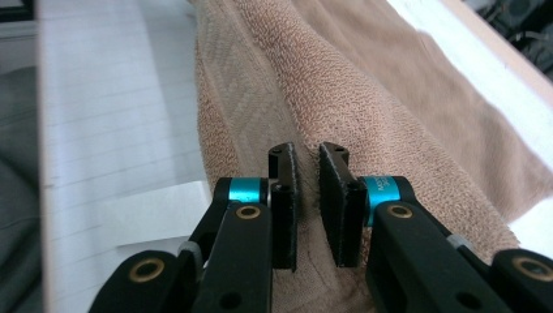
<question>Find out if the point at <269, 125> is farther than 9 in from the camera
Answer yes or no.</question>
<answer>no</answer>
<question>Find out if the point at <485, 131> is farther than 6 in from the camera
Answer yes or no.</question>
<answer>yes</answer>
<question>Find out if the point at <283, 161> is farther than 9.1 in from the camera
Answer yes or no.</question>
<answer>no</answer>
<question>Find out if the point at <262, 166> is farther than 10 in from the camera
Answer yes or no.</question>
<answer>no</answer>
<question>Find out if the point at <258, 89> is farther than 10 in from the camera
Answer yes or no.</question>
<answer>no</answer>
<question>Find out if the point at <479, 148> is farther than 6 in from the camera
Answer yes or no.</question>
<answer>yes</answer>
